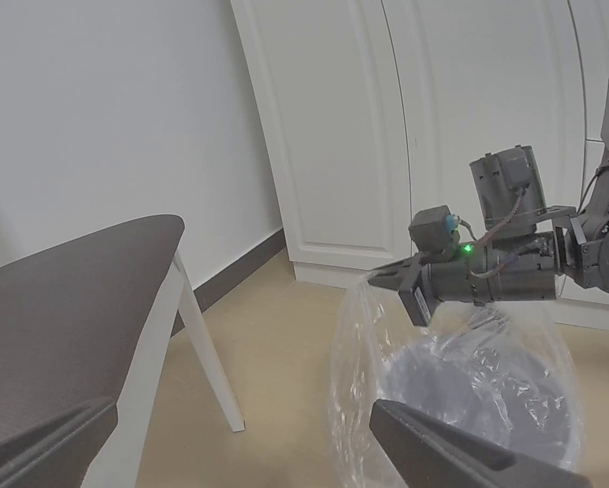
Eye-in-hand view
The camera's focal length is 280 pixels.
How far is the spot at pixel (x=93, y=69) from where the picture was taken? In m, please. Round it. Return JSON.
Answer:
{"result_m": 0.51}
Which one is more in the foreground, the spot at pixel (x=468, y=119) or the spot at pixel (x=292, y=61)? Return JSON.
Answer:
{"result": "spot at pixel (x=468, y=119)"}
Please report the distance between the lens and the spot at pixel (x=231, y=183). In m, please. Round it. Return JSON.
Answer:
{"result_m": 0.97}
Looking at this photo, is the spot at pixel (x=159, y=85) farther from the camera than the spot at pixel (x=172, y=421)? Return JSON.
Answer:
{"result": true}
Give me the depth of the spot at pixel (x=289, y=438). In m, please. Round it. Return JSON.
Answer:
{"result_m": 0.46}
